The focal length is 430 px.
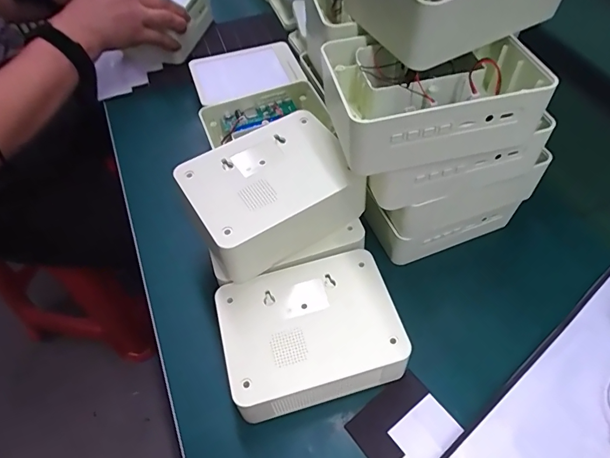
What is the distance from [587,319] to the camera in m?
0.382

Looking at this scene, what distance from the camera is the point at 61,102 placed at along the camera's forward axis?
0.507 meters

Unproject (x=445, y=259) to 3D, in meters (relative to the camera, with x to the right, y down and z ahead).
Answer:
(0.141, 0.031, 0.431)

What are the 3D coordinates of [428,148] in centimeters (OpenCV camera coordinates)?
(8.6, -5.6, 29.9)

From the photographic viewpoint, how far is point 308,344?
329mm

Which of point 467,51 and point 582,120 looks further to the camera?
point 582,120

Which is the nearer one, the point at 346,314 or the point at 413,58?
the point at 413,58

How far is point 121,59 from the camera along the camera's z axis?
0.613 m

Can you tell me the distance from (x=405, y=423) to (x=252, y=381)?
0.130 m

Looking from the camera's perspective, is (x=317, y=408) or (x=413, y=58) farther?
(x=317, y=408)

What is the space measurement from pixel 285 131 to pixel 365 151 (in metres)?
0.118

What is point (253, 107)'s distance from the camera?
0.523m

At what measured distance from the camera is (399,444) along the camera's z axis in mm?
335

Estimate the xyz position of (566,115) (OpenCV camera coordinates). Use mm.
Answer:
(314, -137, 514)

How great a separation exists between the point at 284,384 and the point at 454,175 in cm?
20.6

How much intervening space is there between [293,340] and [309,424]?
0.075m

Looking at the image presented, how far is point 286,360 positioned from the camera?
32.2 centimetres

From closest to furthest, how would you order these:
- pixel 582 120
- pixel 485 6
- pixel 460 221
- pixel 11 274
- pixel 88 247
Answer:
pixel 485 6 < pixel 460 221 < pixel 582 120 < pixel 88 247 < pixel 11 274

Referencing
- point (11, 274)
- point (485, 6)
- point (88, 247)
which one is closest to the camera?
point (485, 6)

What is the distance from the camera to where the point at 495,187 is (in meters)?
0.369

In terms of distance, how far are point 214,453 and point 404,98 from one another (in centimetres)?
30.6

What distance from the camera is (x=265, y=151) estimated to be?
14.73 inches

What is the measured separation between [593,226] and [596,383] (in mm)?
189
